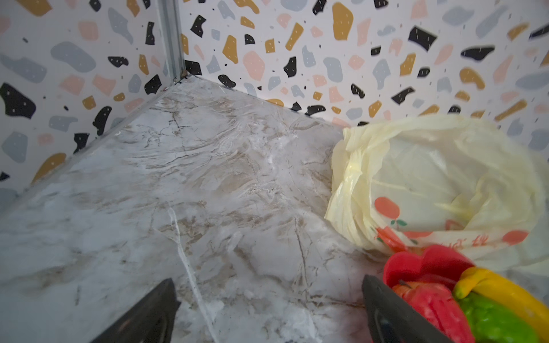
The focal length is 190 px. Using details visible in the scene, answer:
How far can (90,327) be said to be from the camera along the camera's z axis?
6.90 inches

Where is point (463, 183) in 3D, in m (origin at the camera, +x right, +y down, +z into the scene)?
(0.398, 0.009, 0.398)

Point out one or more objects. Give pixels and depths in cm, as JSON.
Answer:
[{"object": "bag", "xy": [431, 183], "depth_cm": 42.2}]

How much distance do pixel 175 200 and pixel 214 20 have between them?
15.09 inches

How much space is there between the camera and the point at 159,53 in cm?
44.0

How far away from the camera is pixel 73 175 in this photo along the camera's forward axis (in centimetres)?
25.9

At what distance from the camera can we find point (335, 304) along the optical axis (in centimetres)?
23.1

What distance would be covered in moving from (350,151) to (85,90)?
0.437 metres

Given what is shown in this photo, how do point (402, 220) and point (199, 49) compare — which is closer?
point (402, 220)

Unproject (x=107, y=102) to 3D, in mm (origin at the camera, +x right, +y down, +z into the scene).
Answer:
(-309, -133, 362)

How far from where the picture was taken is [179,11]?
42.3 cm

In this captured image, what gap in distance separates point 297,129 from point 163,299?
400mm

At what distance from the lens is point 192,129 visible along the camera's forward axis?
14.28 inches

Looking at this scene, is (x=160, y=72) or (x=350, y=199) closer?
(x=350, y=199)

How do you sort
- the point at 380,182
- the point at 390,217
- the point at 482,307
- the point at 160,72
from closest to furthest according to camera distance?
the point at 482,307 → the point at 390,217 → the point at 380,182 → the point at 160,72

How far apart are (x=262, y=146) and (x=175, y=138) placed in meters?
0.156

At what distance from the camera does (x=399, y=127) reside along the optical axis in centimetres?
27.7

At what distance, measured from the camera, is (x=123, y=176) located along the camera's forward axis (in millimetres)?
273
